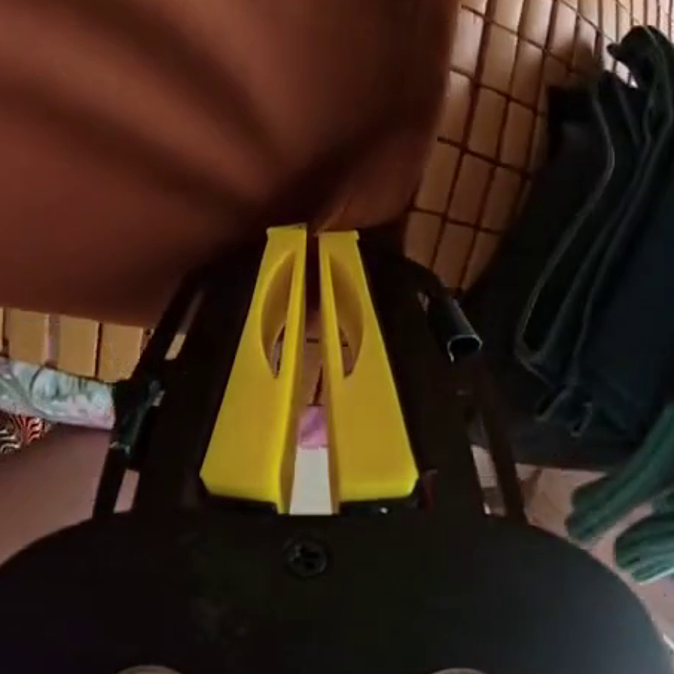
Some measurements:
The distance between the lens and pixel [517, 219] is 18.6 centimeters.
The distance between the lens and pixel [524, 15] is 14.7 centimeters.
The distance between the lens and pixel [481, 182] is 17.4 centimeters.
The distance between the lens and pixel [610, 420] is 14.0 centimeters.
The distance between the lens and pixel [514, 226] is 18.3 centimeters.
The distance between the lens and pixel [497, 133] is 16.7 centimeters.
